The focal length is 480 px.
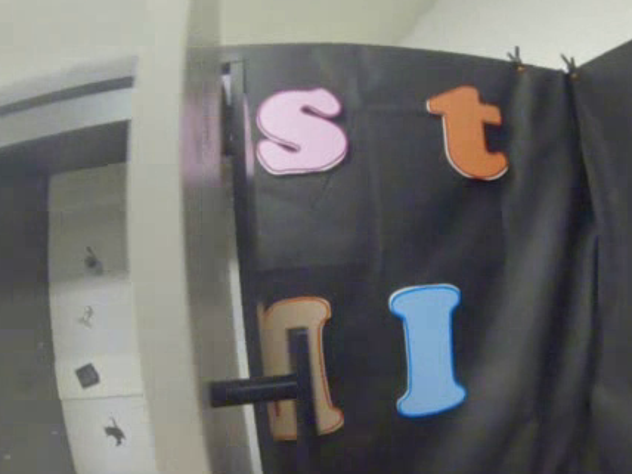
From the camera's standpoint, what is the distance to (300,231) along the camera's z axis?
99.3 cm

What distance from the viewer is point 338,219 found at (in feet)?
3.298

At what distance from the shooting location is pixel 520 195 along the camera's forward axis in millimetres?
1075

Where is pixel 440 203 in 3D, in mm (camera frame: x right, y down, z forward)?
(268, -93, 1040)

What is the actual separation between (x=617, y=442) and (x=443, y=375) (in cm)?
45.6

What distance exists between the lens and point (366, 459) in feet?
2.988

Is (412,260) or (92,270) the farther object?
(412,260)

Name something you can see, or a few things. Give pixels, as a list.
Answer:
- cabinet door (174, 253)

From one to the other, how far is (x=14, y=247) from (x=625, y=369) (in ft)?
3.954

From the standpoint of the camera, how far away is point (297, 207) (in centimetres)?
100.2

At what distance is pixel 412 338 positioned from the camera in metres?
0.969

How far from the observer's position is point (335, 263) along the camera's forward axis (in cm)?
98.7

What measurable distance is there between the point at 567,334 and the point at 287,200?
0.723m

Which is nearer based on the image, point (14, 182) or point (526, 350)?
point (14, 182)

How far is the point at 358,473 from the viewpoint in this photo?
904mm

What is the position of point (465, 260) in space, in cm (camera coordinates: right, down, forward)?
(32.3, 5.0, 101.9)

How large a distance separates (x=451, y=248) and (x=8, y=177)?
86.0cm
